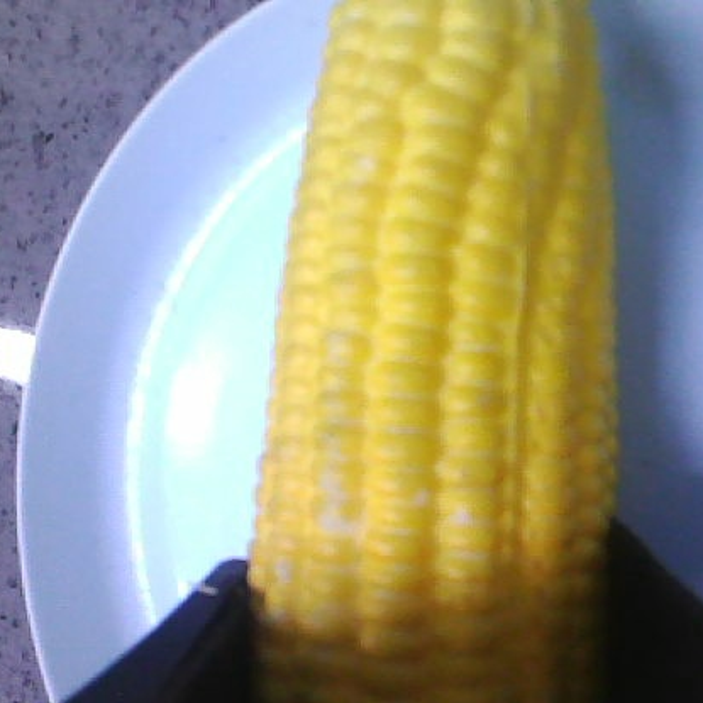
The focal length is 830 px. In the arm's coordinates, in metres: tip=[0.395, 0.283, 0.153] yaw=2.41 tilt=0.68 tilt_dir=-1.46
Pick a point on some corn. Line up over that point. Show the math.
Corn: pixel (439, 424)
Where the gripper would land: (437, 615)
Offset right in the picture ≈ 0.013 m
Offset up in the picture ≈ 0.025 m
Picture right, in the arm's axes = (cos(yaw), sin(yaw)) = (cos(2.41), sin(2.41)) = (-0.744, 0.668)
Picture up, in the arm's axes = (-sin(yaw), cos(yaw)) = (-0.668, -0.744)
Move = offset right × picture right + offset up × picture up = 0.013 × (-0.744, 0.668) + 0.025 × (-0.668, -0.744) = (-0.026, -0.010) m
New position = tip + move = (0.395, 0.283) + (-0.026, -0.010) = (0.369, 0.273) m
Length of the move = √((-0.026)² + (-0.010)²) = 0.028 m
Lined up to begin with (within 0.02 m)? 0.028 ≥ 0.02, so no
